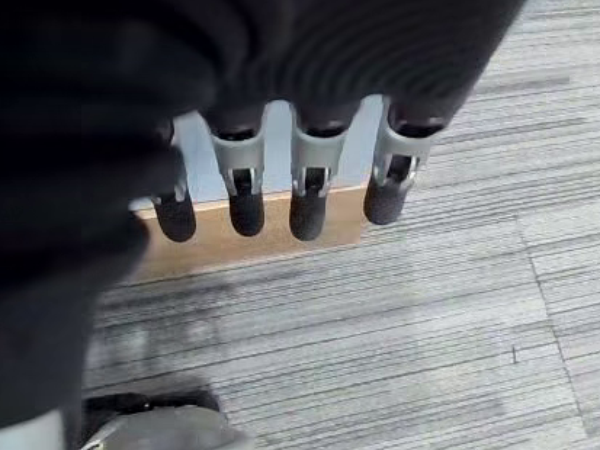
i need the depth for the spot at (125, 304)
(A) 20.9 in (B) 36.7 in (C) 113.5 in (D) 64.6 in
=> (A)
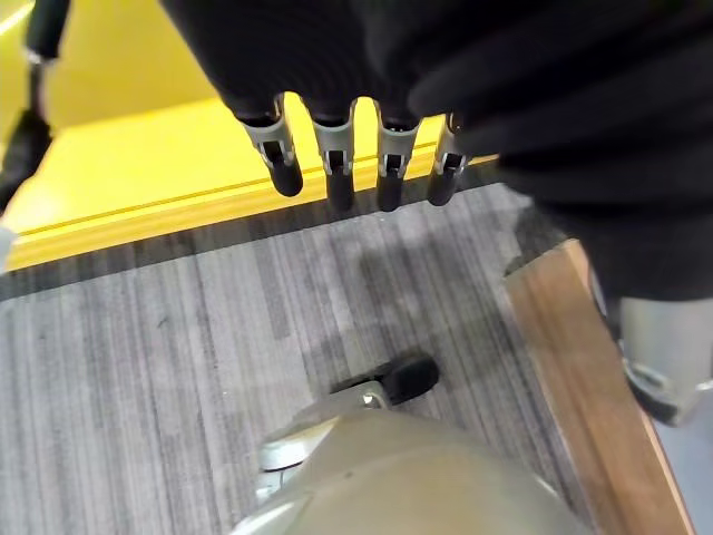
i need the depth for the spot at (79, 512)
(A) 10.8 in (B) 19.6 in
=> (B)
